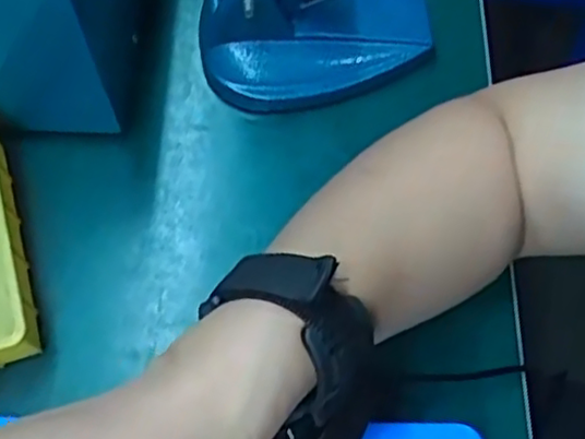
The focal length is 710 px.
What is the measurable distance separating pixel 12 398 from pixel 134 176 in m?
0.149

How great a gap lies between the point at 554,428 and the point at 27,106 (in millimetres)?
424

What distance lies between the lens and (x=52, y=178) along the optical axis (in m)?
0.433

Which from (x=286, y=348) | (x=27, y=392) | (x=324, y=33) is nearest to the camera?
(x=286, y=348)

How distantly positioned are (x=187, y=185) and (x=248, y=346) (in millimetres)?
214

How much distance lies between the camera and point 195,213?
1.437 feet

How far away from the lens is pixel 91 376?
1.324ft

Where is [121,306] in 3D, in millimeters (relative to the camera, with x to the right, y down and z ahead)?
(-102, 52, 417)

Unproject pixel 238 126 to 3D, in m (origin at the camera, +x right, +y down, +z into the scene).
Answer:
(-0.036, -0.061, 0.463)

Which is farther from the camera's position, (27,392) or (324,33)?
(324,33)

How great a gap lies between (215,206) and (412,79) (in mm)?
157

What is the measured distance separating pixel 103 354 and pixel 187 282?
0.064m

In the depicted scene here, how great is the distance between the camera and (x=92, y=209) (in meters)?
0.431

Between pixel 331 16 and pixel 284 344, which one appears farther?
pixel 331 16

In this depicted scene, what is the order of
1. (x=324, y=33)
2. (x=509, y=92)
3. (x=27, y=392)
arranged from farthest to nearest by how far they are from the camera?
1. (x=324, y=33)
2. (x=27, y=392)
3. (x=509, y=92)

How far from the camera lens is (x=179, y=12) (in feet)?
1.618

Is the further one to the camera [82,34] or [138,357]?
[138,357]

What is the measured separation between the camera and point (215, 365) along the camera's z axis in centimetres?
24.3

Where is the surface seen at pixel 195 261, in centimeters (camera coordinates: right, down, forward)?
(-5.9, 2.5, 42.7)

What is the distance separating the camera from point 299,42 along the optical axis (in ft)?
1.468

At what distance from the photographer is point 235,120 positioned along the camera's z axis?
1.523ft

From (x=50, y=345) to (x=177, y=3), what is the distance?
249 mm

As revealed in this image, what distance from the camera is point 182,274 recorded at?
0.424 meters
